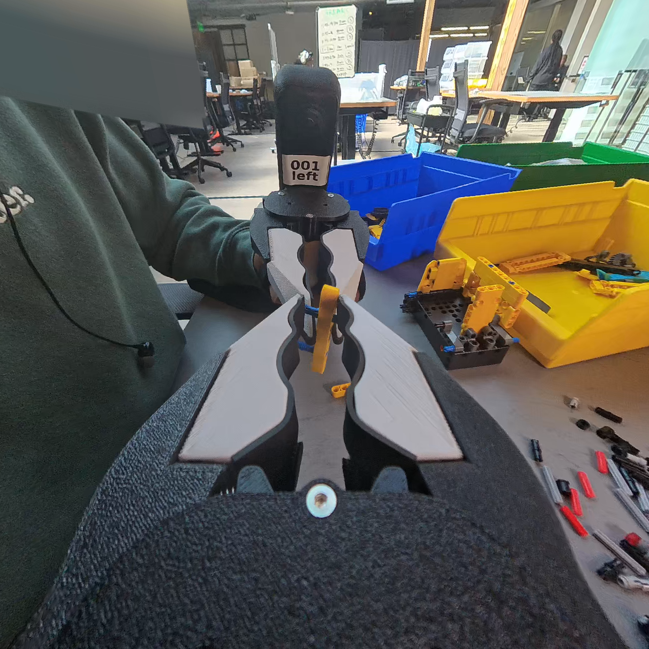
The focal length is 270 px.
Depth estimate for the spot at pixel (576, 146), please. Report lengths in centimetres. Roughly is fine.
Maybe 61 cm.
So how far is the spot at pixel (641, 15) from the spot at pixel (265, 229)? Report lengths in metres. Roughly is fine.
Close to 6.21 m.
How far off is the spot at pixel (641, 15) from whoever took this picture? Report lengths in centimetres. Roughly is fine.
It's about 332 cm away.
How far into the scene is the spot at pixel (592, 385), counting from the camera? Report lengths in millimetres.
About 252 mm from the camera.
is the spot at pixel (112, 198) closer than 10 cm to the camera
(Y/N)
N
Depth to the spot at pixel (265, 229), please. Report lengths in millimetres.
That's 209 mm.
